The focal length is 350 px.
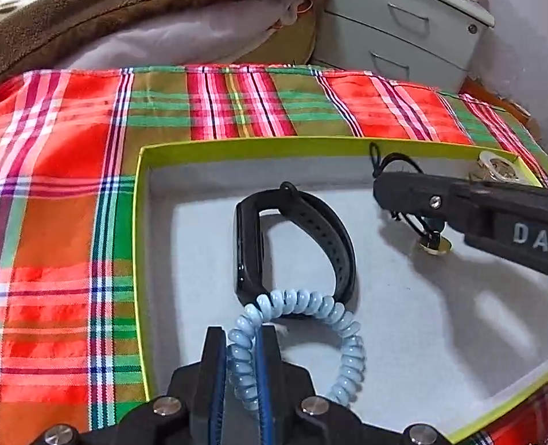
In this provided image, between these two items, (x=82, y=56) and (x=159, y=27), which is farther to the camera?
(x=159, y=27)

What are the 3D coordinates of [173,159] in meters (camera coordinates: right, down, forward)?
(-0.048, -0.031, 0.162)

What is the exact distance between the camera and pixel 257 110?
23.8 cm

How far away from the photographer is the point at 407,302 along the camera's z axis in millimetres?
163

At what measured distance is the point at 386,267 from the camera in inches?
6.84

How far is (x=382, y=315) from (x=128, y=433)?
0.409 ft

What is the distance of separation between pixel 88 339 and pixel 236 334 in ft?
0.201

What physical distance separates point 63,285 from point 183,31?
40.9cm

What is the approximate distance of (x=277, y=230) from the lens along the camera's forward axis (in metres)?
0.175

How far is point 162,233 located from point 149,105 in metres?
0.106

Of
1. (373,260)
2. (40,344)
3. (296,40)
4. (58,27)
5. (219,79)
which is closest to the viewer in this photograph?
(40,344)

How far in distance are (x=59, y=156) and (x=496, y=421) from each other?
276mm

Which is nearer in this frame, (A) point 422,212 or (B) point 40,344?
(B) point 40,344

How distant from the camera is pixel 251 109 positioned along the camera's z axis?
0.237 meters

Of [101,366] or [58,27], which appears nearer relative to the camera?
[101,366]

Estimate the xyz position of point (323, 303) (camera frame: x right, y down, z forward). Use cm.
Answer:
(1.9, 3.0, 13.0)

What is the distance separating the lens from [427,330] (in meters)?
0.155

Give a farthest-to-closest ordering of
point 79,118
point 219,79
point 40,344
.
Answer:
point 219,79 > point 79,118 > point 40,344

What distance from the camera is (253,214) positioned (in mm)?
155

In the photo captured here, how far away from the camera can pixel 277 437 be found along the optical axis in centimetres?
6.8

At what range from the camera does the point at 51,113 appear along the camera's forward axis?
199 mm

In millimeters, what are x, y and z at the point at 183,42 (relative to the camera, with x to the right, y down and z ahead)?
(-116, -247, 425)

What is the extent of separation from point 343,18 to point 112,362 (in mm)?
875
